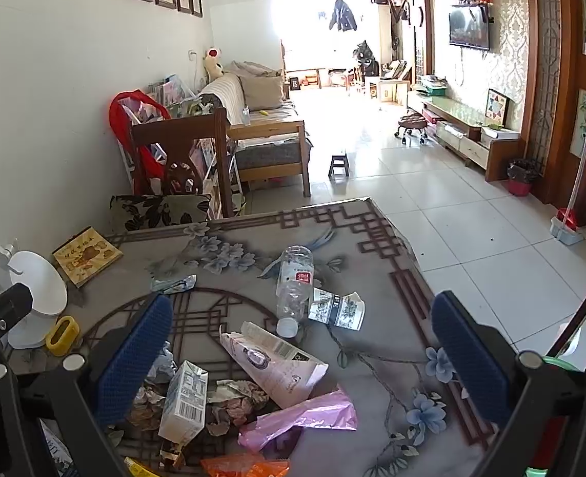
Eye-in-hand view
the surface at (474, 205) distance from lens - 203.4 cm
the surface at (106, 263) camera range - 67.3 cm
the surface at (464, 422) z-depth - 32.1 cm
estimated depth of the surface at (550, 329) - 110.6 cm
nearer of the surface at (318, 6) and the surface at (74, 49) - The surface at (74, 49)
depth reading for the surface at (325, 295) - 49.2 cm
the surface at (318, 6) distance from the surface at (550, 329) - 523.4 cm
